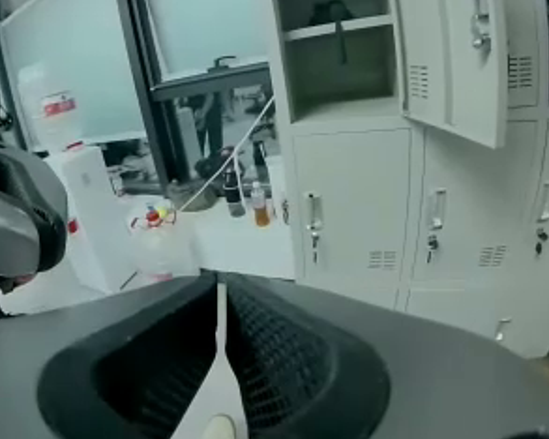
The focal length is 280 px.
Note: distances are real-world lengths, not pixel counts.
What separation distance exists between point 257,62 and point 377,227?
39.00 inches

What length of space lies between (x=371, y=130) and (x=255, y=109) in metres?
0.956

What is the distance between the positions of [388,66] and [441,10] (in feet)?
1.504

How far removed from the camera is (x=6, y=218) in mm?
77

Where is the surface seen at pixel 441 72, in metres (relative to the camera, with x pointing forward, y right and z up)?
(0.409, 0.291, 0.228)

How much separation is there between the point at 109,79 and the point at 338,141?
1.648 metres

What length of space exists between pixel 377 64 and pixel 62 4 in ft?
6.913

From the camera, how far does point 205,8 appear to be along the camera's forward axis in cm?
115.0

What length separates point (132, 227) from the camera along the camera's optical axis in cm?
130.0

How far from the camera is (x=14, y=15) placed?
1.366 metres

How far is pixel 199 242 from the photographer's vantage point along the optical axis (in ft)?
4.682

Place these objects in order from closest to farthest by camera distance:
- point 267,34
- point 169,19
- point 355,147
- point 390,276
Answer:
point 267,34 < point 355,147 < point 390,276 < point 169,19

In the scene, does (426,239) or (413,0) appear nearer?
(413,0)

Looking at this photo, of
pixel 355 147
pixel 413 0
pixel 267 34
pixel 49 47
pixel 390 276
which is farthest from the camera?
pixel 49 47

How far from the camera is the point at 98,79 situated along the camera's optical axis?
1.501 meters

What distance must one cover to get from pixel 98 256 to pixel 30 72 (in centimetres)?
104.7

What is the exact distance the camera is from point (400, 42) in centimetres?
47.9

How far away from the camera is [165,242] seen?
1290 millimetres

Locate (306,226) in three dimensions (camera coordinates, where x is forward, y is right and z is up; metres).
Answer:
(0.765, 0.084, -0.018)

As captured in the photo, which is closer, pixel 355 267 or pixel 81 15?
pixel 355 267

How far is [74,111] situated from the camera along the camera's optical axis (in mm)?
1176

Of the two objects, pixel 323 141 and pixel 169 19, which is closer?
pixel 323 141

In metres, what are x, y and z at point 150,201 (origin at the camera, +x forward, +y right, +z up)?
(1.800, -0.827, 0.095)
